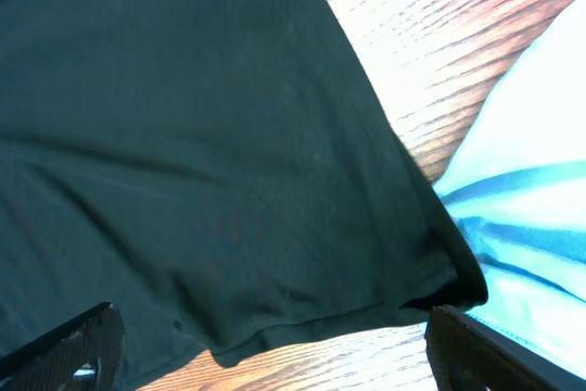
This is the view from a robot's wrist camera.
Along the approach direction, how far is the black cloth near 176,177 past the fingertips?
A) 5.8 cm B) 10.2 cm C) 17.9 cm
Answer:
C
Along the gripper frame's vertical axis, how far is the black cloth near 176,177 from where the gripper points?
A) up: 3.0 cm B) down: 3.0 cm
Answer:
B
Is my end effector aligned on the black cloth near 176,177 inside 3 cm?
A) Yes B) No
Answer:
B
